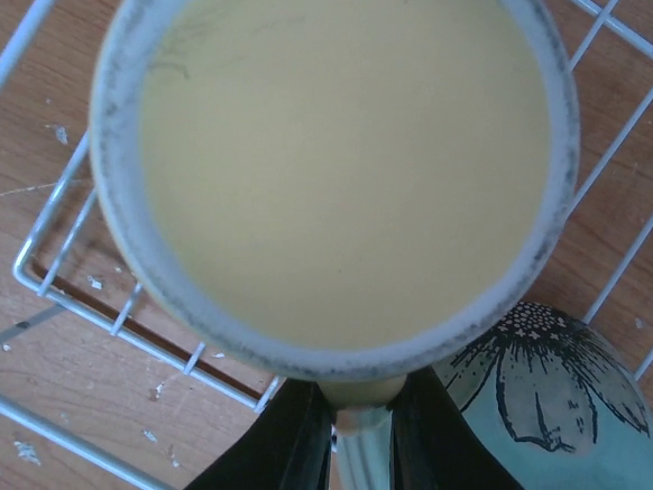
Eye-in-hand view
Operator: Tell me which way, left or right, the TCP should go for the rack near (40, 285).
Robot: Left.
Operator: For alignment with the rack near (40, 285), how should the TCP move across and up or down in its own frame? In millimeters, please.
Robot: Left: 122 millimeters / down: 25 millimeters.
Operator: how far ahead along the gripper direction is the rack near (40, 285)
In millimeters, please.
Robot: 61 millimeters.
